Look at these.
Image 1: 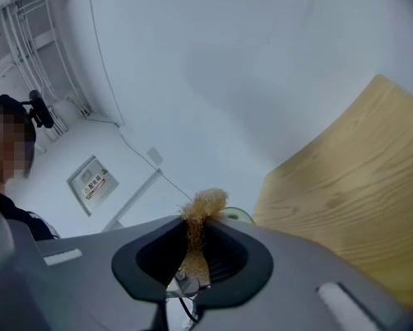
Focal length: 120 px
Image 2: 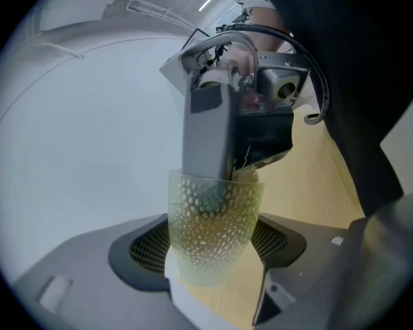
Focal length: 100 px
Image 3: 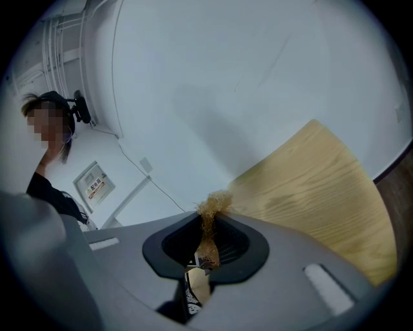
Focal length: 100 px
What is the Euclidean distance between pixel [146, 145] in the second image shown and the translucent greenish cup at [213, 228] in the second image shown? approx. 22.2 inches
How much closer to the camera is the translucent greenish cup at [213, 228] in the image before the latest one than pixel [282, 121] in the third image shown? 10.4 inches
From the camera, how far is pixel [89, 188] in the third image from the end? approx. 39.7 inches
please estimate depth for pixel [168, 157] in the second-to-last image approx. 22.0 inches
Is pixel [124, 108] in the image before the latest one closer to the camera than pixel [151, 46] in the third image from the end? nope
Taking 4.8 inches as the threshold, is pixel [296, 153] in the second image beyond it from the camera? yep
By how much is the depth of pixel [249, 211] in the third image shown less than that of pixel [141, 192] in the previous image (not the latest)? 3.6 inches
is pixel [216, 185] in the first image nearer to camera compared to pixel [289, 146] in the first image nope
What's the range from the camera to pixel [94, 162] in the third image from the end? approx. 44.5 inches
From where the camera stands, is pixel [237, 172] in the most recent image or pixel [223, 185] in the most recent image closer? pixel [237, 172] in the most recent image
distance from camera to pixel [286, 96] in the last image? approx. 9.9 inches
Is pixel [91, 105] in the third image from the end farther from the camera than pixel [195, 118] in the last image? yep
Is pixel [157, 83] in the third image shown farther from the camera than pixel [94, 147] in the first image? nope
